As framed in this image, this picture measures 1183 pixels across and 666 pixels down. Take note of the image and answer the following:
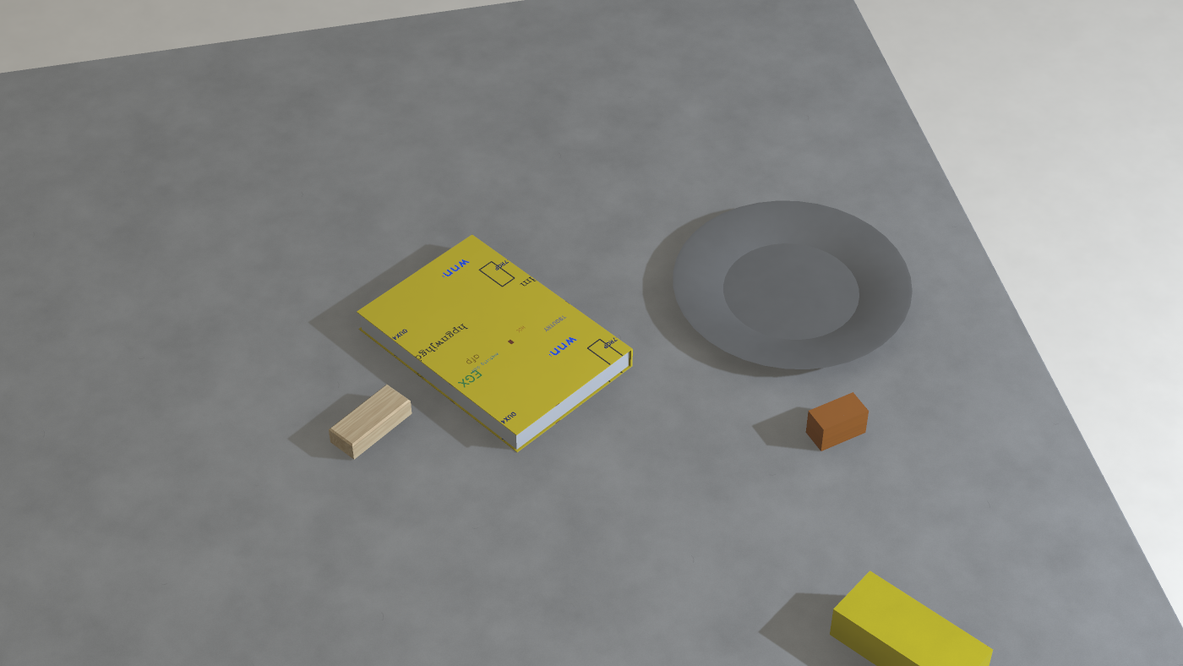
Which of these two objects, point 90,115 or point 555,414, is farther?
point 90,115

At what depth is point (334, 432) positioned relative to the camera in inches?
63.76

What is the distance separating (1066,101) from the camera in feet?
9.879

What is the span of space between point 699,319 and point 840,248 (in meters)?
0.159

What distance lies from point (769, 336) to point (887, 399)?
4.57 inches

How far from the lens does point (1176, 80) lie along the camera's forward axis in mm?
3045

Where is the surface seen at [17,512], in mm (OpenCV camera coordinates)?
(-454, 142, 1586)

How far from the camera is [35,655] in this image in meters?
1.492

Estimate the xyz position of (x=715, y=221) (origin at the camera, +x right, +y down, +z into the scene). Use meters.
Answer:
(0.111, -0.100, 1.796)

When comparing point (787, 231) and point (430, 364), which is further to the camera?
point (787, 231)

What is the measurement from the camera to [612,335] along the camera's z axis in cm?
168.8

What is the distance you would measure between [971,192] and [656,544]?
1.446 meters

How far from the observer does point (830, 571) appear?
1545 millimetres

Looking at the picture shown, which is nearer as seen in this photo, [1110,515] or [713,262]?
[1110,515]

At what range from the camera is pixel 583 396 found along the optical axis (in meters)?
1.664

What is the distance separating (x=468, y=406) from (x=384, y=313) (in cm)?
12.0

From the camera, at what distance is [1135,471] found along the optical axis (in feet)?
8.250
